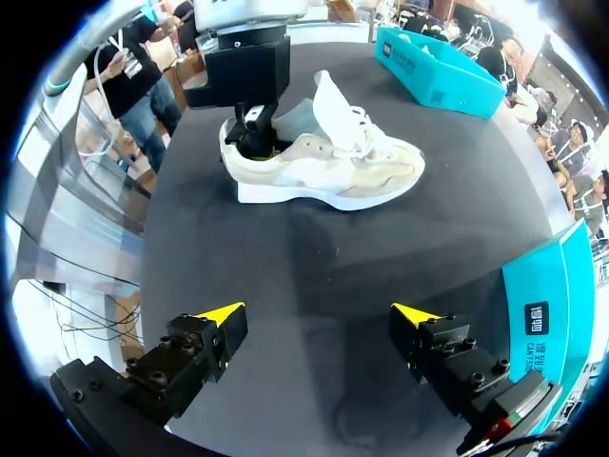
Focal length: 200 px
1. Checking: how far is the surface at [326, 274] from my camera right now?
About 10.0 in from the camera.
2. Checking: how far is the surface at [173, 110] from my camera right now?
About 32.7 in from the camera.
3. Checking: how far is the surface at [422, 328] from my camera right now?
About 2.8 in from the camera.
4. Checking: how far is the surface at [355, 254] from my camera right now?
About 10.3 in from the camera.
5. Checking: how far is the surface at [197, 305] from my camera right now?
About 9.5 in from the camera.
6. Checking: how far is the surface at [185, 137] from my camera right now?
About 14.5 in from the camera.
